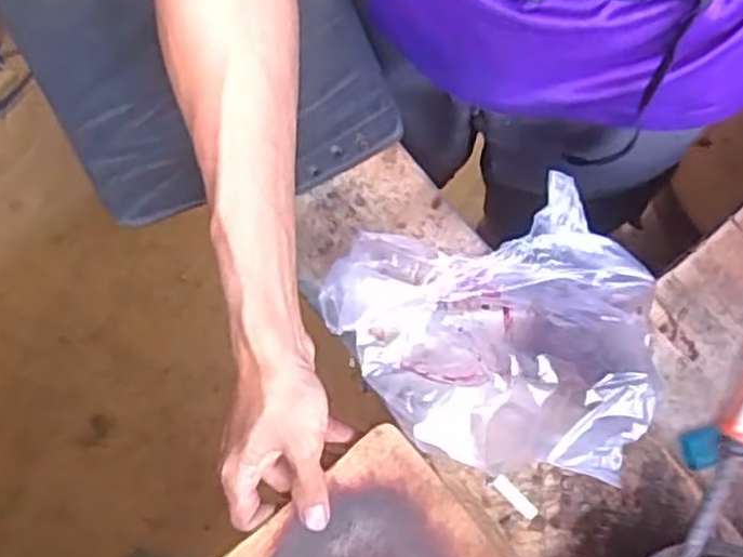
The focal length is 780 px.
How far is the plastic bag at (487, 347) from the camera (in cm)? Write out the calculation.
Endpoints: (318, 302), (651, 302)
True size ≈ 21.4 cm
Apparent size = 651 - 318 = 333 px
Depth = focal length * true size / apparent size = 780 * 21.4 / 333 = 50.1 cm
